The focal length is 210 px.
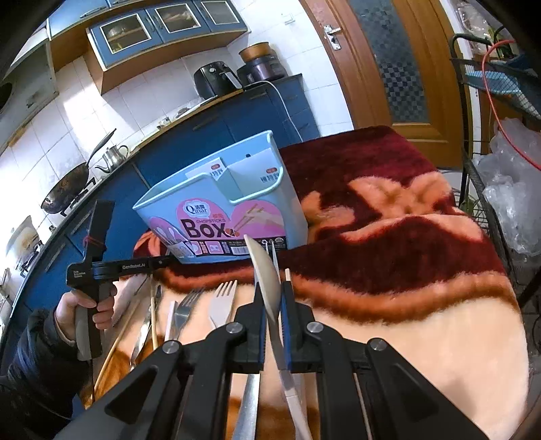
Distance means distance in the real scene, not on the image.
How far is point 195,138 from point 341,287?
87.1 cm

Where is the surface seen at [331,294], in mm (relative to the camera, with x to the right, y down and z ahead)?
(47, 46, 151)

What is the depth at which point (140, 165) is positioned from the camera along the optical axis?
64.6 centimetres

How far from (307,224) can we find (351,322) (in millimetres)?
139

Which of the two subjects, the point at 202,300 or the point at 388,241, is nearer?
the point at 388,241

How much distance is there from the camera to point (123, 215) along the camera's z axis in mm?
637

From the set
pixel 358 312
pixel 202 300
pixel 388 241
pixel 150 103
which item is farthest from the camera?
pixel 150 103

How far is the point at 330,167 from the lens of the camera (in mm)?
301

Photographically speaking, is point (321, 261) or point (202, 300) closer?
point (321, 261)

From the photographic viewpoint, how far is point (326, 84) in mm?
1111

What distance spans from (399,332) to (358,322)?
3.0 cm

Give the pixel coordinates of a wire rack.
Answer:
[465, 115]

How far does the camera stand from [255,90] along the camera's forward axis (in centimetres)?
94.5

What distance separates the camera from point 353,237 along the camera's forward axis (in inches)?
7.01

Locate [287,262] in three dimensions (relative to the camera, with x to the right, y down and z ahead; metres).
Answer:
(0.016, 0.026, 0.196)

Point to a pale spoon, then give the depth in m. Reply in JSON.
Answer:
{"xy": [265, 274], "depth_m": 0.107}

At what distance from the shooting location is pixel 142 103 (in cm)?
92.4

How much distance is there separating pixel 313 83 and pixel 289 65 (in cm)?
22.9

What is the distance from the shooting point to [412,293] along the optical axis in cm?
11.9
